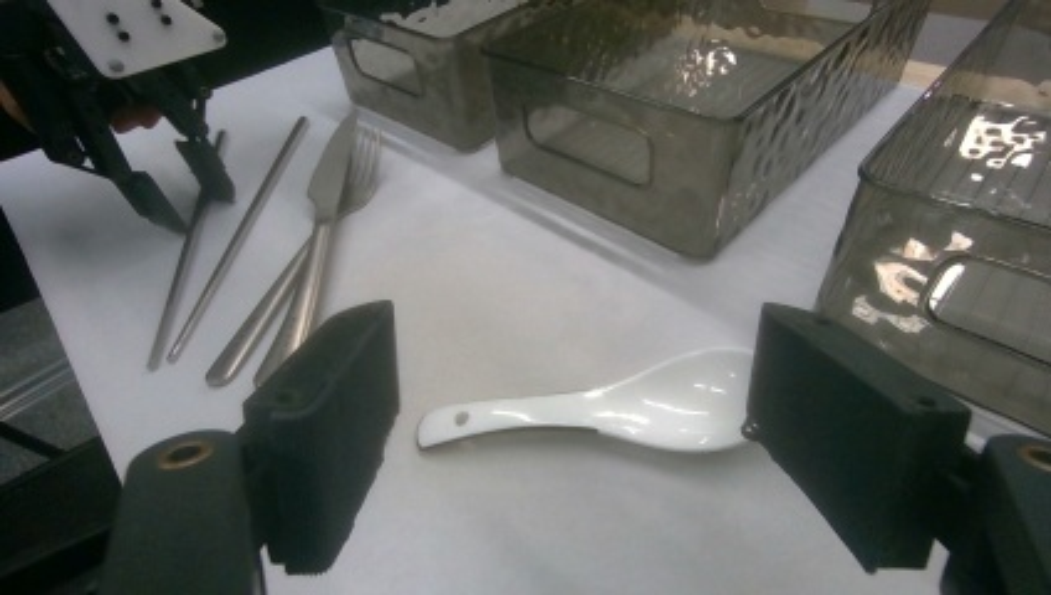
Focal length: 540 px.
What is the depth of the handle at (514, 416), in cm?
21.1
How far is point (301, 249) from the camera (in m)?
0.307
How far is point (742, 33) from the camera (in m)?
0.439
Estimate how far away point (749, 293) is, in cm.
25.2
